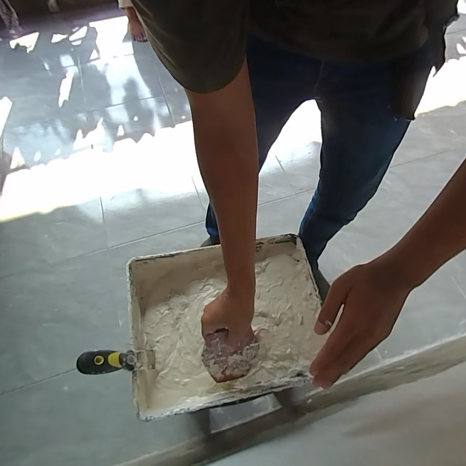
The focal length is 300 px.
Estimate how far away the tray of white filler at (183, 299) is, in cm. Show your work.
Endpoints: (130, 332), (321, 301)
Real size ~ 36.7 cm
Size in the image = sqrt((321 - 130)**2 + (332 - 301)**2) = 193 px
Distance = focal length * real size / size in the image = 300 * 36.7 / 193 = 57.0 cm
